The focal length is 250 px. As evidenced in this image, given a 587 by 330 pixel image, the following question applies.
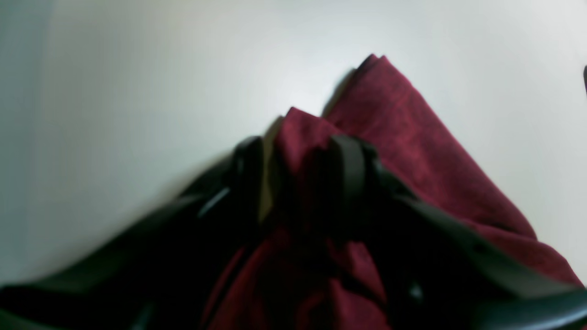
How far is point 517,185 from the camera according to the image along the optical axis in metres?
0.18

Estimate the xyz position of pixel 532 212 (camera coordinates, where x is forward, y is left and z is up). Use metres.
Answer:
(0.185, -0.176, -0.034)

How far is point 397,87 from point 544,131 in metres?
0.17

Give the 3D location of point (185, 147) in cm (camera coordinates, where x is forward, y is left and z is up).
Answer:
(10.7, 4.8, 0.8)

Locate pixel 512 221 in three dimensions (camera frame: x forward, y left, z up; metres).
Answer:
(0.148, -0.129, -0.032)

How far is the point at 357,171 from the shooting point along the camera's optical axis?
0.09m

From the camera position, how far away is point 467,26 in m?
0.18

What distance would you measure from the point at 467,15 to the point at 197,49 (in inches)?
7.69

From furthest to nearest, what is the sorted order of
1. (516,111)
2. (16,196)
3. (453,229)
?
1. (516,111)
2. (16,196)
3. (453,229)

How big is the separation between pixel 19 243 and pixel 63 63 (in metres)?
0.07

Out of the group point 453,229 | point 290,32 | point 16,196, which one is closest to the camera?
point 453,229

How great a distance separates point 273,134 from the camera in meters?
0.12

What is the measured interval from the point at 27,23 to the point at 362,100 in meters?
0.14

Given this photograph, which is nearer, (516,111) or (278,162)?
(278,162)

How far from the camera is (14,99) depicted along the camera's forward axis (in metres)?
0.09

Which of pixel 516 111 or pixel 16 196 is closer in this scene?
pixel 16 196

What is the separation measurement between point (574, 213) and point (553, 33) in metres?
0.16

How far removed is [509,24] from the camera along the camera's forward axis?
0.20m

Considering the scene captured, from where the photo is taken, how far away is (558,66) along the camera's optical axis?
0.22m

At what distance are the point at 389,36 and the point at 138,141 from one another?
0.15 m

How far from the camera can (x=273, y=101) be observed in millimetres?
123

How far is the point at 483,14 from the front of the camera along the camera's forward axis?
19.0cm

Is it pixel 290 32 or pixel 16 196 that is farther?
pixel 290 32
